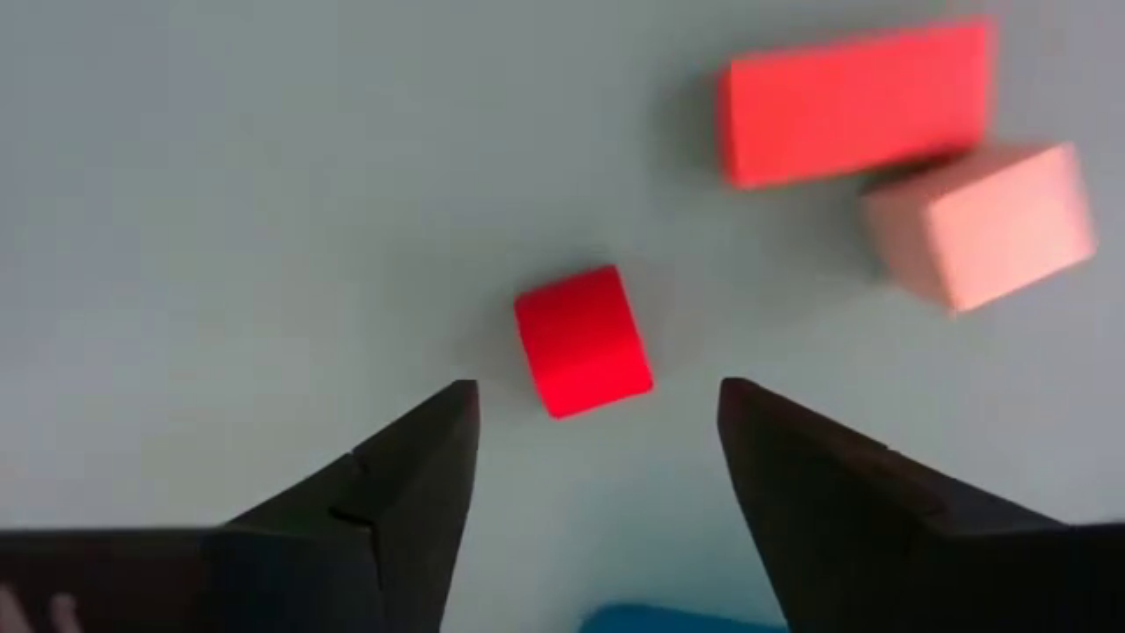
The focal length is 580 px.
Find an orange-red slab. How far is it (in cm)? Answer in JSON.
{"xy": [858, 101], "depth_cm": 13.8}
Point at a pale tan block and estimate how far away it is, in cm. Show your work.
Location: (979, 222)
Edge pixels: (959, 159), (1014, 290)
Size in the image = √((1014 − 959)² + (290 − 159)²) = 142 px
Real size ≈ 3.4 cm
Depth = focal length × real size / size in the image = 580 × 3.4 / 142 = 13.9 cm
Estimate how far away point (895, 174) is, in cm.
15.3
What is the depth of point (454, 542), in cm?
8.8
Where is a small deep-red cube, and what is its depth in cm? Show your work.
Location: (584, 343)
Edge pixels: (561, 278), (601, 405)
Size in the image = √((601 − 561)² + (405 − 278)²) = 133 px
Real size ≈ 3.7 cm
Depth = focal length × real size / size in the image = 580 × 3.7 / 133 = 16.1 cm
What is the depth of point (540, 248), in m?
0.160
